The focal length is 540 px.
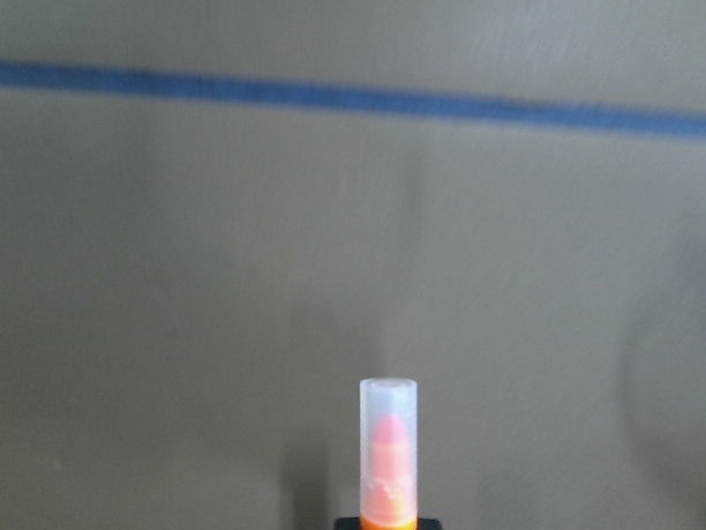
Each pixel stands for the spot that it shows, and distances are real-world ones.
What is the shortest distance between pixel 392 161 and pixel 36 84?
0.137m

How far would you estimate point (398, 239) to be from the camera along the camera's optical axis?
7.93 inches

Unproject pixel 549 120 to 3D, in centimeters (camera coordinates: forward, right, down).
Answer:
(21.0, 7.7, -5.6)

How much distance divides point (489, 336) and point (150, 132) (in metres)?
0.148

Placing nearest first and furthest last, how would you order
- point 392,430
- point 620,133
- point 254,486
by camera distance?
1. point 392,430
2. point 254,486
3. point 620,133

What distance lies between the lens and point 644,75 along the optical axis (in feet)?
0.701

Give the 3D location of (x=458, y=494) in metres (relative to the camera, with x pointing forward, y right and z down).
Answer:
(0.193, 0.038, 0.082)

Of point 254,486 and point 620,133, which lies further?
point 620,133

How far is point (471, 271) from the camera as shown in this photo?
202 millimetres

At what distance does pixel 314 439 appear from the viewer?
19.2 cm

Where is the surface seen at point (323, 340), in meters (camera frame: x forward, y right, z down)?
(0.196, -0.011, 0.027)

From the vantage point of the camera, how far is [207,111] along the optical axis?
0.665 ft

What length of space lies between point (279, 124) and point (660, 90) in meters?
0.151

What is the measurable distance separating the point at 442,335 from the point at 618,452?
0.078m

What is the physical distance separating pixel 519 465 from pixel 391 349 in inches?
2.46

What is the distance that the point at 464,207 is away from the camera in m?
0.204

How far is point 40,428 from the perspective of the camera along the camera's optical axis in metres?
0.187

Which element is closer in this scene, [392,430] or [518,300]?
[392,430]

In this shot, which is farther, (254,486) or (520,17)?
(520,17)

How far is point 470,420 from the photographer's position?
0.196 meters

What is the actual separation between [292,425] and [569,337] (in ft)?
0.352

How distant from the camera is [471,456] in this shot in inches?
7.65

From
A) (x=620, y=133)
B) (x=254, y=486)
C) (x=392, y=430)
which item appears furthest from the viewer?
(x=620, y=133)
